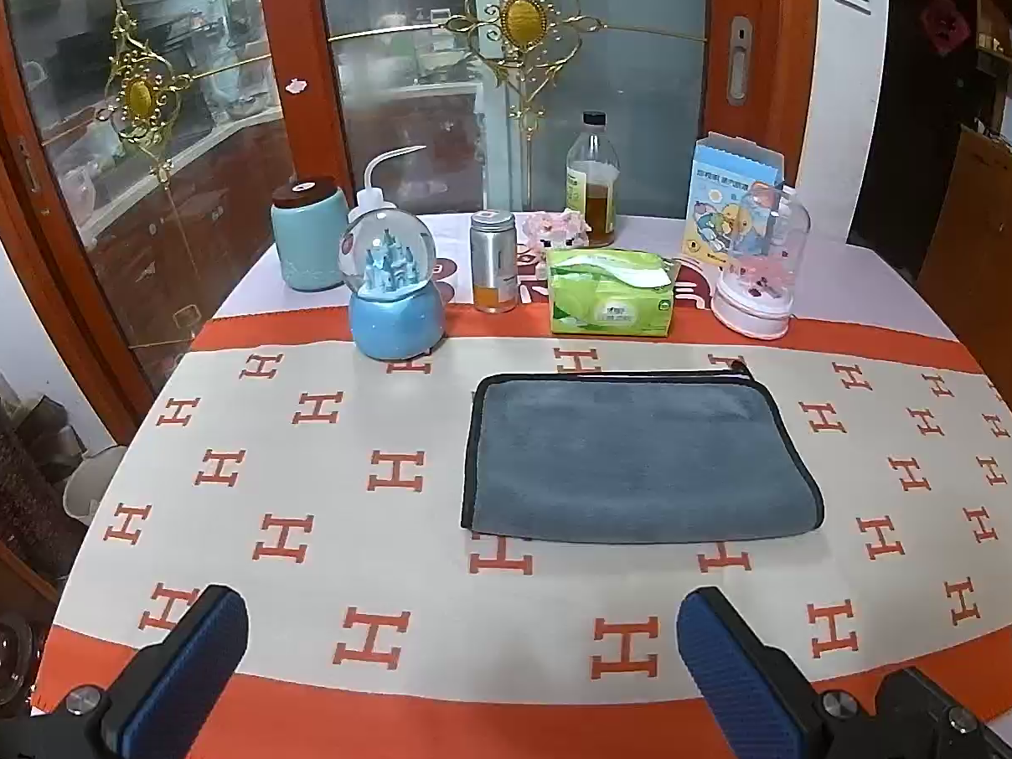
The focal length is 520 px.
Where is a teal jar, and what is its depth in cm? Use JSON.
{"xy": [308, 215], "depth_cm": 57.6}
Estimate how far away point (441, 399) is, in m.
0.49
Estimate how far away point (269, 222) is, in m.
0.90
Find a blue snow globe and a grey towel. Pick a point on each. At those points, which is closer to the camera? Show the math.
Blue snow globe: pixel (387, 254), depth ≈ 47.3 cm
Grey towel: pixel (592, 457), depth ≈ 41.6 cm
Depths: 41.6 < 47.3
Closer: grey towel
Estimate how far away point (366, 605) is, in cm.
35.4
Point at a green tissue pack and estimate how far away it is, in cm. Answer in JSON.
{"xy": [601, 291], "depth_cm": 50.4}
